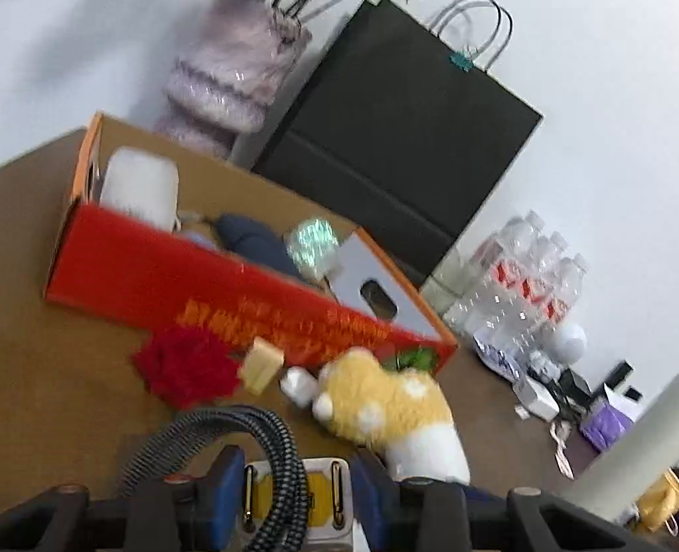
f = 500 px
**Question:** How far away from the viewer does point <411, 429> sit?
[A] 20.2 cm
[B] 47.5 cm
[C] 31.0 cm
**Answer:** C

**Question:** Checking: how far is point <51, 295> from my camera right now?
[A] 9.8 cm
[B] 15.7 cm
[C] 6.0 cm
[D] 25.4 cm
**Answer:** D

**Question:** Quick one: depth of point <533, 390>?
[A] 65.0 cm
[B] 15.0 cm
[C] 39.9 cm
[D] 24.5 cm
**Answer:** A

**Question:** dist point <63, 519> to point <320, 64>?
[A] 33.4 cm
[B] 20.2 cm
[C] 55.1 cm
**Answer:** C

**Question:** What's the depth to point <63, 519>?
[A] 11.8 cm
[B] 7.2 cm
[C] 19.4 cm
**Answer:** B

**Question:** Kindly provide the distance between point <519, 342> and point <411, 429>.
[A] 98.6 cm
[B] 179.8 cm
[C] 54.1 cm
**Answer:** C

